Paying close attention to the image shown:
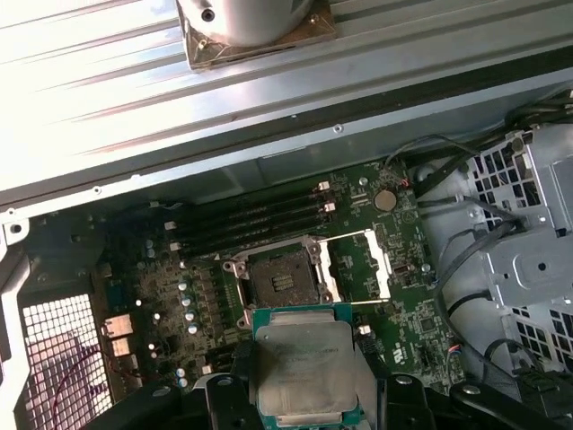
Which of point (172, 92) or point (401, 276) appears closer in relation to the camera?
point (401, 276)

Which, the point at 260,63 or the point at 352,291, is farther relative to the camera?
the point at 260,63

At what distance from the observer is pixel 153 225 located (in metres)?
0.344

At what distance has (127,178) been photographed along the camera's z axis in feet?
0.646

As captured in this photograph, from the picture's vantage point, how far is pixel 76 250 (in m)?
0.261

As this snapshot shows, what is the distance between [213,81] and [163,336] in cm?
26.4

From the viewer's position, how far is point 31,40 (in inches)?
14.94

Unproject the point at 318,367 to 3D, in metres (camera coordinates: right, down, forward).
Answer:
(0.014, 0.067, 0.156)

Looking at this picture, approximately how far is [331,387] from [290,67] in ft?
1.055

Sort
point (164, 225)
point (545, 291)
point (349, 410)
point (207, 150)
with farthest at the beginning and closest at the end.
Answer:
point (164, 225) → point (545, 291) → point (207, 150) → point (349, 410)

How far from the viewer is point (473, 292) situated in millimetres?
345

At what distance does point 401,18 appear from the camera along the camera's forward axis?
38.1 centimetres

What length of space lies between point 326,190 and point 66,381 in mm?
256

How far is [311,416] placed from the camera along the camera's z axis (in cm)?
15.3

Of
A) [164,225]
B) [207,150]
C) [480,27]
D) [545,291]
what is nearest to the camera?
[207,150]

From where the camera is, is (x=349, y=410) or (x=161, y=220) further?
(x=161, y=220)

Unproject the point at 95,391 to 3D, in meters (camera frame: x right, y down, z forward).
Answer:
(-0.152, 0.141, 0.279)

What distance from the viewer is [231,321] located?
0.335m

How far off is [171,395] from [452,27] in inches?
16.67

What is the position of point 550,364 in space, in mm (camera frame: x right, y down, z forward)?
(225, 127, 301)

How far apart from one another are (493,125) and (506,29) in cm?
12.0

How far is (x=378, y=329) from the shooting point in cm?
33.3

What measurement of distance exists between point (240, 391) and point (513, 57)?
417 millimetres
